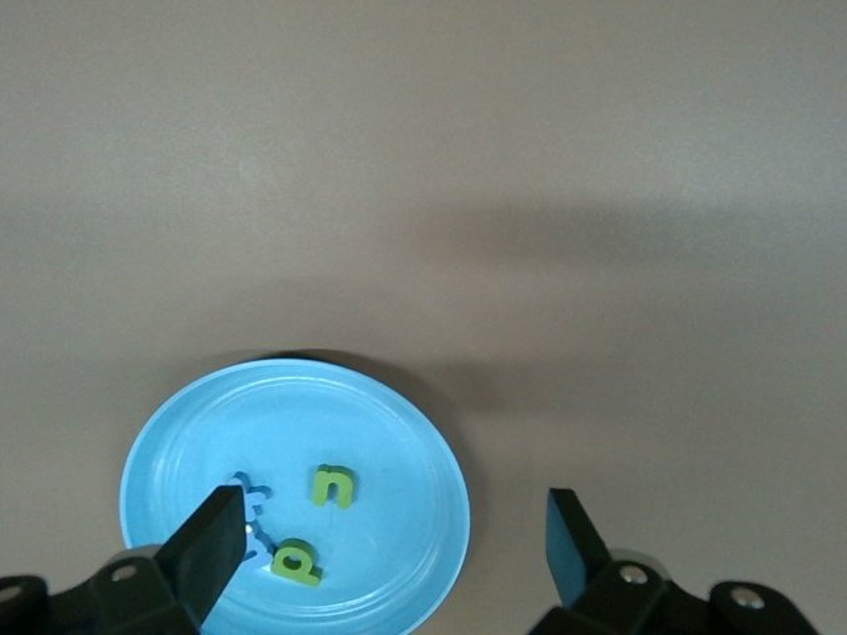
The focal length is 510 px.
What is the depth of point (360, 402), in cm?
29.6
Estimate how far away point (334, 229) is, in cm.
28.0
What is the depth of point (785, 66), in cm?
26.6
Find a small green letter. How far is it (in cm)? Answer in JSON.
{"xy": [331, 475], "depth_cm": 29.9}
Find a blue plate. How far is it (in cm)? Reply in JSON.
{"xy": [274, 420], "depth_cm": 30.0}
